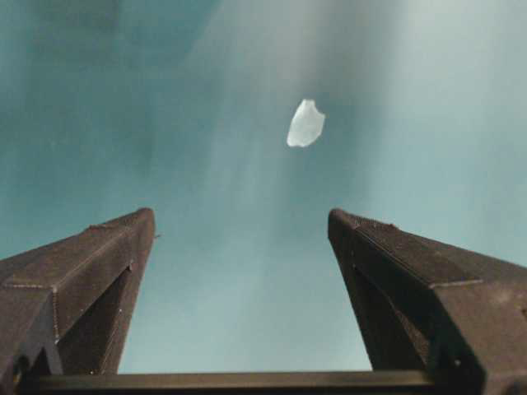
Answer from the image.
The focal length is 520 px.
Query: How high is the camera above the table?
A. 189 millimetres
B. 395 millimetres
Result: A
